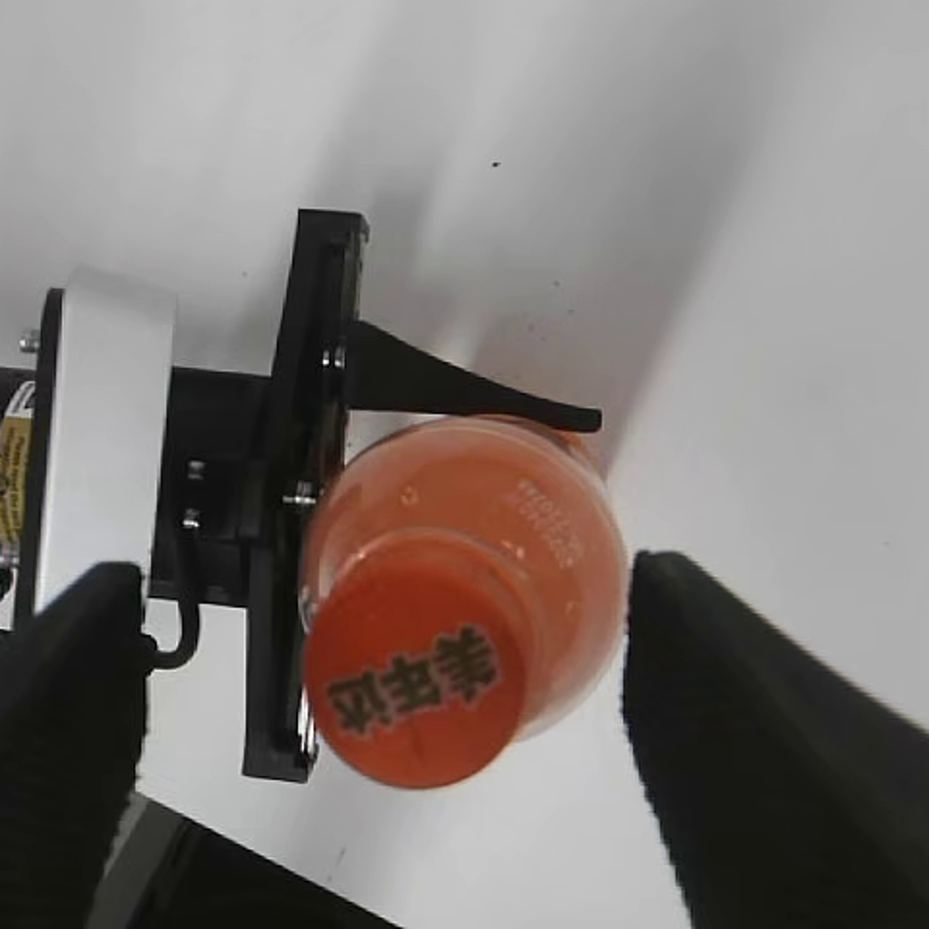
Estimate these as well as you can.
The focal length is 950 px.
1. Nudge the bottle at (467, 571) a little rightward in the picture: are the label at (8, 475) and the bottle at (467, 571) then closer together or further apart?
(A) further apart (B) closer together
(A) further apart
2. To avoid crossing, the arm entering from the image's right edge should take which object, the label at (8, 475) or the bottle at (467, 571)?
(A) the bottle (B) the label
(A) the bottle
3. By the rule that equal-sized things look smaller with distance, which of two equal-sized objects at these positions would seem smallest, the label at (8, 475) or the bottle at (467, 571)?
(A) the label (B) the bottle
(A) the label
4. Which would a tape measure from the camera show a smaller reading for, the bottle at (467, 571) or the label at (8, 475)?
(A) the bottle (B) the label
(A) the bottle
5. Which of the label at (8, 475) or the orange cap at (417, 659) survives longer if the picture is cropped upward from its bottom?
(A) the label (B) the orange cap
(A) the label
